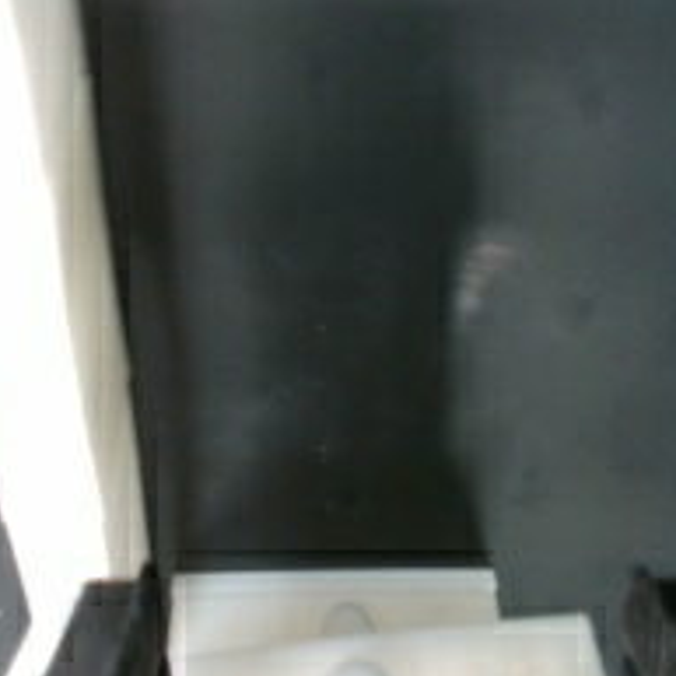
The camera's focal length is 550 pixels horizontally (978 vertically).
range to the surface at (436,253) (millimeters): 146
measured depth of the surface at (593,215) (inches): 5.7
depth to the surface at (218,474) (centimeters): 17.2
